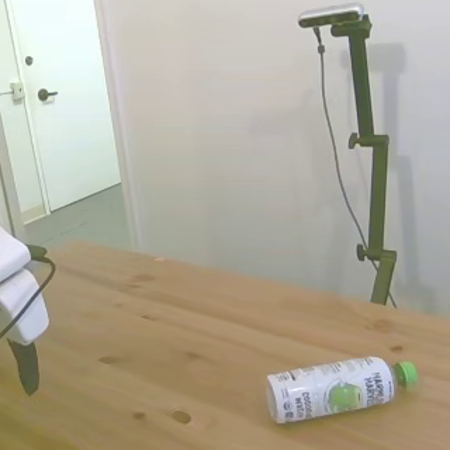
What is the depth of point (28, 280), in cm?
60.9
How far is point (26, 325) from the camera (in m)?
0.601
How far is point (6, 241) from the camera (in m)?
0.622
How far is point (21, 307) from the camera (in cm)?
59.8
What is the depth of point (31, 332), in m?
0.607
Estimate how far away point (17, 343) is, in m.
0.641
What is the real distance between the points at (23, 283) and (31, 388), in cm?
16.3
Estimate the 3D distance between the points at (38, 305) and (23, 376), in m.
0.112
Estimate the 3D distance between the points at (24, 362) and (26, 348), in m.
0.018
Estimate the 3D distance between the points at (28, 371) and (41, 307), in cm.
10.7
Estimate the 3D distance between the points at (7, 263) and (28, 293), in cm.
4.1
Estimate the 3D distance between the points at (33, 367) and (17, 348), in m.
0.046
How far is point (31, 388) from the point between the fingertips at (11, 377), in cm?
4.8
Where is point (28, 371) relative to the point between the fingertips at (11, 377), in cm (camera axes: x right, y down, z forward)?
3.2, -2.3, -4.6
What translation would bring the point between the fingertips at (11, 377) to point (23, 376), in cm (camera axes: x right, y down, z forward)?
2.7, -2.0, -5.1
